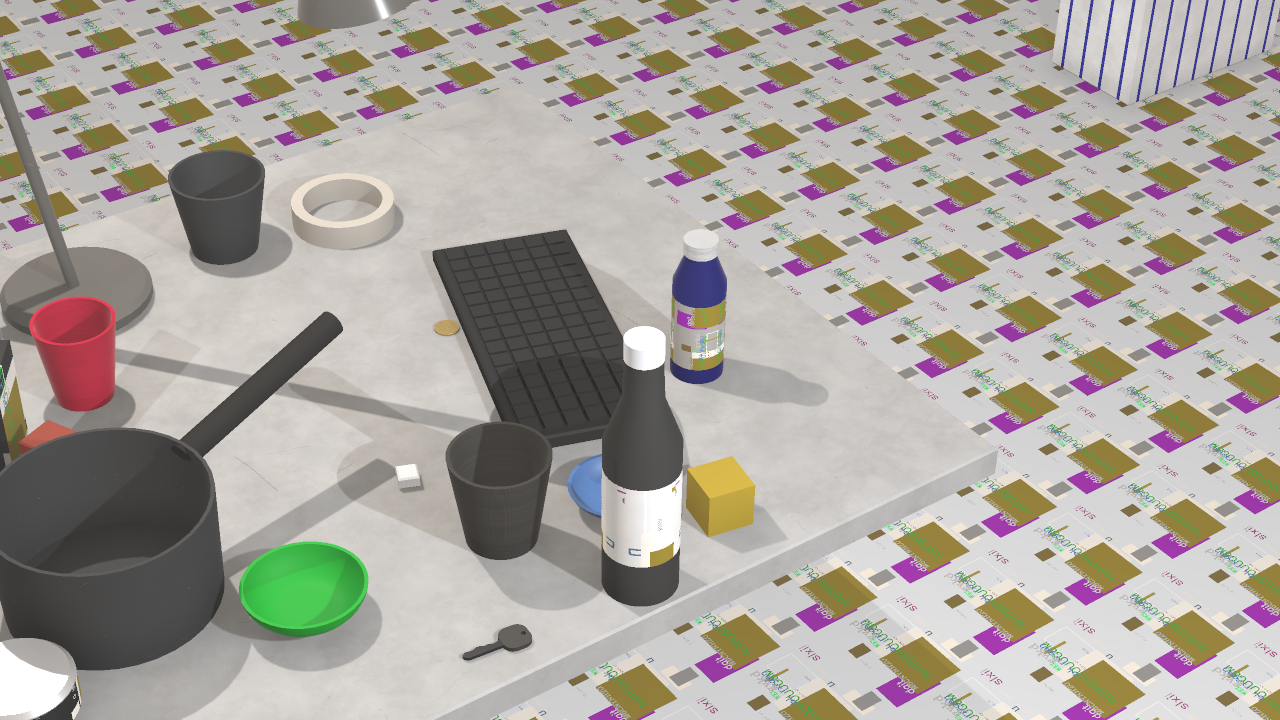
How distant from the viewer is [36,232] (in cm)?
355.1

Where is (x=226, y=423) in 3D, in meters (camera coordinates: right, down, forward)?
(-0.319, 0.049, 1.647)

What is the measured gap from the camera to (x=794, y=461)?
1.770 metres

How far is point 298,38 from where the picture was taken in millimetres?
4107

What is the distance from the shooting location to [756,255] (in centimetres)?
352.5

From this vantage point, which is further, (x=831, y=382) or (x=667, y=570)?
(x=831, y=382)

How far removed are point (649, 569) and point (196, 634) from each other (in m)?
0.342

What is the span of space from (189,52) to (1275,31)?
2107 mm

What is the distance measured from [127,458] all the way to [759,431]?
52.0cm

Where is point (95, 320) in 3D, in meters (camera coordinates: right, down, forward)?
(-0.464, -0.034, 1.819)

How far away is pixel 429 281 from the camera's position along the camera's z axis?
6.478 ft

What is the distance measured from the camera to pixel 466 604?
1.627 m

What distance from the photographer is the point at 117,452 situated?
5.422 feet

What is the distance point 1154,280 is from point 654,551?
2077mm

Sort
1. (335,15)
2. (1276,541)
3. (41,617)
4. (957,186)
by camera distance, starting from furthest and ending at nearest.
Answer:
1. (957,186)
2. (1276,541)
3. (335,15)
4. (41,617)

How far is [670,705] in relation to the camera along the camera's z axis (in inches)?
106.27

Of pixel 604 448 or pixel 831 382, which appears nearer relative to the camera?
pixel 604 448
